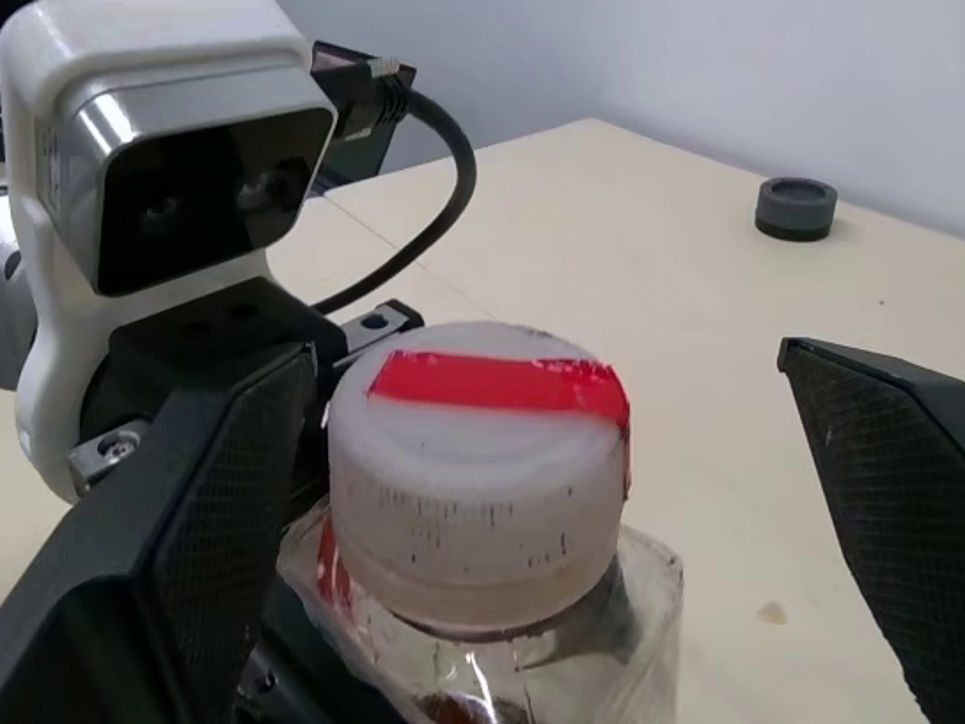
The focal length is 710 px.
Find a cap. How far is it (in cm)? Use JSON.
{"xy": [481, 432], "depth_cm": 8.9}
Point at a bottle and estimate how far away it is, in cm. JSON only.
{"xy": [470, 568], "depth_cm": 8.4}
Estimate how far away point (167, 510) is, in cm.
6.1
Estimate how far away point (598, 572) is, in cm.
9.6
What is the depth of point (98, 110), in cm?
10.1
